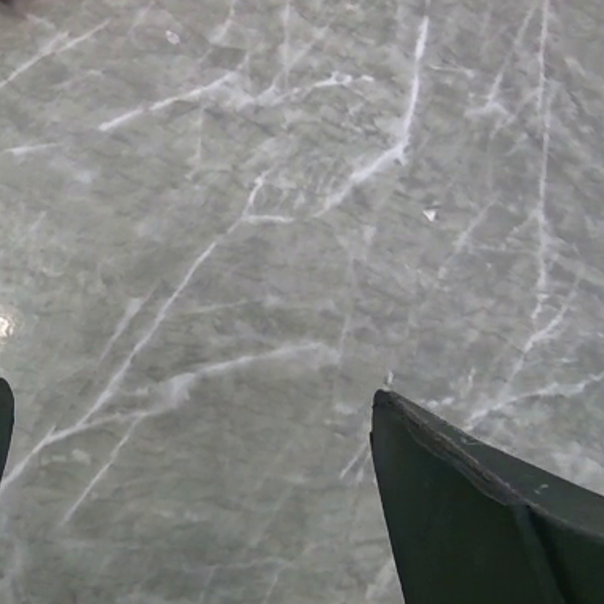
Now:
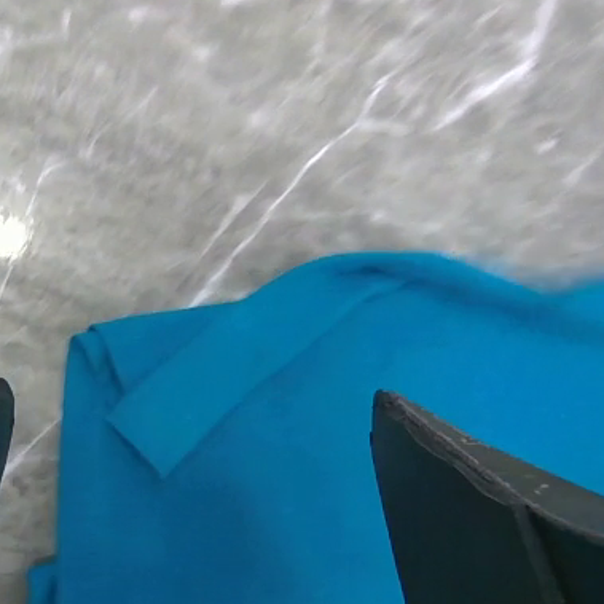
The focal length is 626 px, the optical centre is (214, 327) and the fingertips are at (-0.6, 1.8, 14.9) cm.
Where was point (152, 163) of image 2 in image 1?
[45, 281]
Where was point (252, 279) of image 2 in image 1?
[152, 376]
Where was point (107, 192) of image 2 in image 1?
[4, 312]
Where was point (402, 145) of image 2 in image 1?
[287, 233]
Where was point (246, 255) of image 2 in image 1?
[144, 354]
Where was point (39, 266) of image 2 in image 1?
out of view
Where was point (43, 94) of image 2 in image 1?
out of view
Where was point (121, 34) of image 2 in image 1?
[8, 170]
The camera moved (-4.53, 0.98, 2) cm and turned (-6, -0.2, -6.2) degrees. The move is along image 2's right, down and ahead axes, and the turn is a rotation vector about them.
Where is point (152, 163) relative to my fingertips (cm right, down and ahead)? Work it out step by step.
Match in image 1: (45, 281)
Lens distortion: small
Without the rotation = (45, 281) rotated by (6, 0.2, 6.2) degrees = (54, 196)
Disparity in x = 54 − 152 = -98 px
Pixels from centre = 54 − 214 = -160 px
Depth = (focal length × move right − pixels from centre × move ahead) / disparity = (626 × (-4.53) − (-160) × 2) / (-98) = (-2835.78 − (-320)) / (-98) = -2515.78 / (-98) = 25.7 cm
Right of the camera = (x − centre x) × depth / focal length = (152 − 214) × 25.7 / 626 = -2.5 cm
Down from the camera = (y − centre y) × depth / focal length = (163 − 327) × 25.7 / 626 = -6.7 cm
Offset = (right, down, depth) − fingertips = (-2.5, -6.7, 25.7) − (-0.6, 1.8, 14.9) = (-1.9, -8.5, 10.8) cm
Between the fingers? no
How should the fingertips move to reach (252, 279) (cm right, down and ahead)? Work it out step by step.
Match in image 1: (152, 376)
Lens distortion: small
Without the rotation = (152, 376) rotated by (6, 0.2, 6.2) degrees = (153, 304)
Disparity in x = 153 − 252 = -99 px
Pixels from centre = 153 − 214 = -61 px
Depth = (focal length × move right − pixels from centre × move ahead) / disparity = (626 × (-4.53) − (-61) × 2) / (-99) = (-2835.78 − (-122)) / (-99) = -2713.78 / (-99) = 27.4 cm
Right of the camera = (x − centre x) × depth / focal length = (252 − 214) × 27.4 / 626 = 1.7 cm
Down from the camera = (y − centre y) × depth / focal length = (279 − 327) × 27.4 / 626 = -2.1 cm
Offset = (right, down, depth) − fingertips = (1.7, -2.1, 27.4) − (-0.6, 1.8, 14.9) = (2.3, -3.9, 12.5) cm
Between the fingers? no
